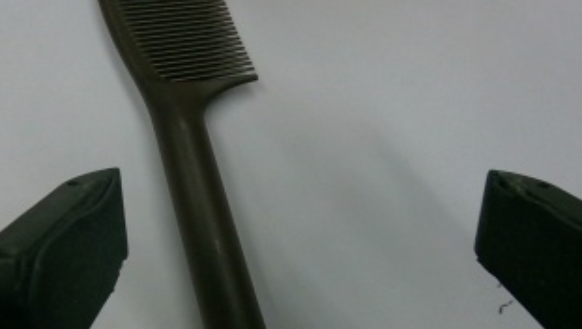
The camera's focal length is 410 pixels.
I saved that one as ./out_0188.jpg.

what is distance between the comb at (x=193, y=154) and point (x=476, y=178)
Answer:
Best guess: 12.0 cm.
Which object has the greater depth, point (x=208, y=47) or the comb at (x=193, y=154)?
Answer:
point (x=208, y=47)
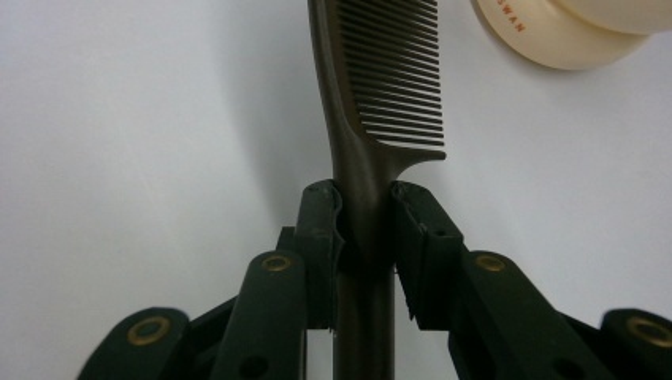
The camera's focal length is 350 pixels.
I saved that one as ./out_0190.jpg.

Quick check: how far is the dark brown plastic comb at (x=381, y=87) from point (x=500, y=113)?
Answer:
About 10.8 cm apart.
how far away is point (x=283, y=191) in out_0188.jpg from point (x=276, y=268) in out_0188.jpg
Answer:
My estimate is 2.9 cm.
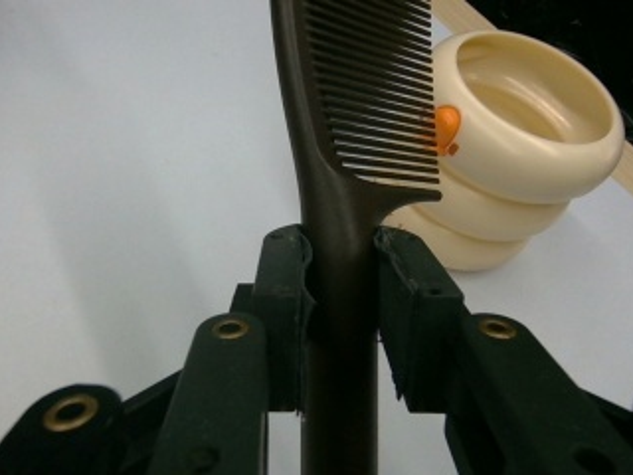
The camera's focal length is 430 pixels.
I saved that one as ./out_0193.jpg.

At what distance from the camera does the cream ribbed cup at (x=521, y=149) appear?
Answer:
Its depth is about 17.9 cm.
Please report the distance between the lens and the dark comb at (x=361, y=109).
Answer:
I'd say 10.8 cm.
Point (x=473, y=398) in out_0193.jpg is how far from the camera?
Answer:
Roughly 6.7 cm.
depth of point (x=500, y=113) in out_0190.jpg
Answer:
17.1 cm, roughly.
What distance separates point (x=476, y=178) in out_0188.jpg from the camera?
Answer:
Around 17.9 cm.
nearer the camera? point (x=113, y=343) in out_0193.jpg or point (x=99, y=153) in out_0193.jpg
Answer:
It's point (x=113, y=343) in out_0193.jpg.
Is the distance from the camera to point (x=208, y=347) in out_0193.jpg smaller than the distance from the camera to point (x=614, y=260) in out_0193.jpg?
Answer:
yes
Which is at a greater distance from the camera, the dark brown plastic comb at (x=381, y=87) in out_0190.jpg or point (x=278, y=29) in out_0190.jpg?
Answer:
The farther one is point (x=278, y=29) in out_0190.jpg.
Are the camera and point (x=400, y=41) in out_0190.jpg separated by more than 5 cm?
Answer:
yes
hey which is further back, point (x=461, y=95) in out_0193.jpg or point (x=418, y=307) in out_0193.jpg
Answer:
Point (x=461, y=95) in out_0193.jpg.
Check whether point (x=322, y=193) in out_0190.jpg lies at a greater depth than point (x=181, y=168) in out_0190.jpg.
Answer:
no
